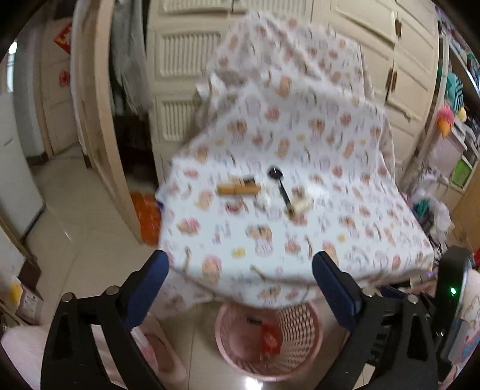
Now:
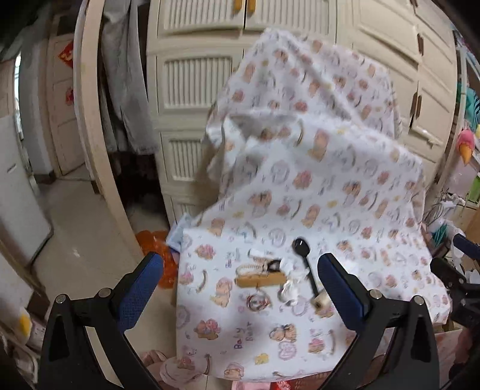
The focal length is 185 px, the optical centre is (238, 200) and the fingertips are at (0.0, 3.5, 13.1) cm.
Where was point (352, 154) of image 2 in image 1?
[313, 94]
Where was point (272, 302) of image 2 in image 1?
[248, 208]
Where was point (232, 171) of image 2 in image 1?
[216, 111]
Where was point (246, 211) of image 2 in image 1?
[226, 139]
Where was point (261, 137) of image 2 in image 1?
[239, 84]
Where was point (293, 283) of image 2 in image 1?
[266, 191]
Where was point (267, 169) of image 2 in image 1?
[242, 102]
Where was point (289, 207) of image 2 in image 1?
[263, 138]
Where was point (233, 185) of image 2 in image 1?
[216, 119]
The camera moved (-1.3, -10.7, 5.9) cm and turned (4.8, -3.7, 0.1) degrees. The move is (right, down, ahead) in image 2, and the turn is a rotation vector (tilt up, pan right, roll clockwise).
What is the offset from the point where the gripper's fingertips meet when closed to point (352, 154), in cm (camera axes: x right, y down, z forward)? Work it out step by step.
Match in image 1: (313, 94)
Lens distortion: too large to triangulate
Estimated depth ≈ 24.2 cm
Right of the camera ≈ 17.7 cm
Down from the camera ≈ -7.1 cm
Offset = (right, down, depth) − fingertips = (17.7, -7.1, 24.2) − (0.0, 3.5, 13.1) = (17.7, -10.6, 11.1) cm
Between the fingers? no
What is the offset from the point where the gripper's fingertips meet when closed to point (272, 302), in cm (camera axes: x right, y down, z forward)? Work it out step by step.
Match in image 1: (248, 208)
Lens distortion: too large to triangulate
Estimated depth ≈ 22.9 cm
Right of the camera ≈ 4.7 cm
Down from the camera ≈ 14.5 cm
Offset = (right, down, depth) − fingertips = (4.7, 14.5, 22.9) − (0.0, 3.5, 13.1) = (4.7, 11.0, 9.8) cm
Between the fingers? no
